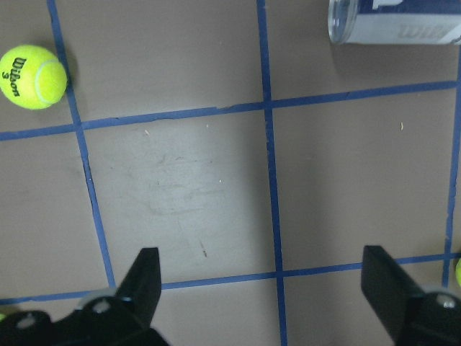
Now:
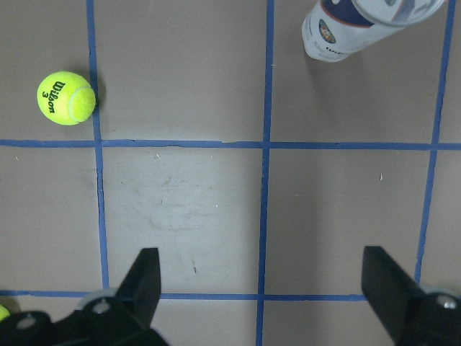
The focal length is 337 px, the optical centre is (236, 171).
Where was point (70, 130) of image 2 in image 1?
[43, 115]
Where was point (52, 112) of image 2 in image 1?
[17, 95]
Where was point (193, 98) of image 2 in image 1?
[177, 61]
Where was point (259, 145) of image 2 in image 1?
[260, 106]
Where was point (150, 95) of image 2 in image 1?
[128, 63]
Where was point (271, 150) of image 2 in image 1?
[273, 110]
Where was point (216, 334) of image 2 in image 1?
[236, 318]
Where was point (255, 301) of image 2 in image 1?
[274, 279]
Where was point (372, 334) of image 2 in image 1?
hidden
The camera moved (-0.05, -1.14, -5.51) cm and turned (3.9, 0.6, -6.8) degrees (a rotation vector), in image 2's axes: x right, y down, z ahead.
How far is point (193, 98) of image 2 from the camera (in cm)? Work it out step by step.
Same point in image 1: (177, 61)
Lens distortion: small
Without the rotation = (177, 61) rotated by (-3.9, -0.6, 6.8) degrees = (186, 79)
Parallax in y = 79 - 98 = -19 px
Pixels from centre = 79 - 171 = -92 px
Depth = (focal length * move down - pixels from centre * move ahead) / parallax = (337 * (-1.14) - (-92) * (-5.51)) / (-19) = (-384.18 - 506.92) / (-19) = -891.1 / (-19) = 46.9 cm
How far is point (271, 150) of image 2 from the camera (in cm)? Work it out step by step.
Same point in image 1: (273, 110)
Lens distortion: small
Without the rotation = (273, 110) rotated by (-3.9, -0.6, 6.8) degrees = (275, 138)
Parallax in y = 138 - 150 = -12 px
Pixels from centre = 138 - 171 = -33 px
Depth = (focal length * move down - pixels from centre * move ahead) / parallax = (337 * (-1.14) - (-33) * (-5.51)) / (-12) = (-384.18 - 181.83) / (-12) = -566.01 / (-12) = 47.2 cm
